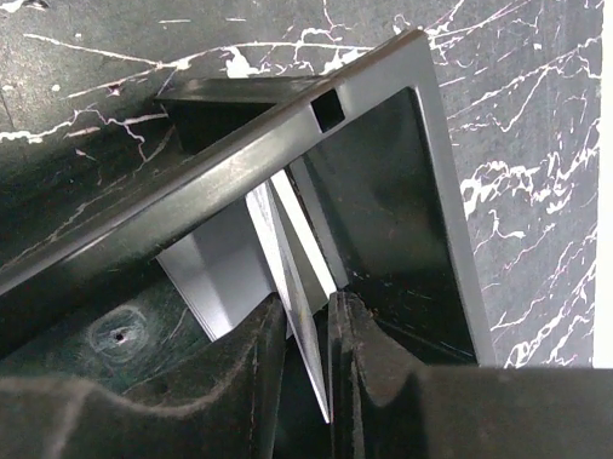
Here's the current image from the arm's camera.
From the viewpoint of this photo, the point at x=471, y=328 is 15cm away.
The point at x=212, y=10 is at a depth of 16cm.
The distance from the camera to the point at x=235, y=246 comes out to 17cm.
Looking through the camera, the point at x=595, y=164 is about 36cm away.
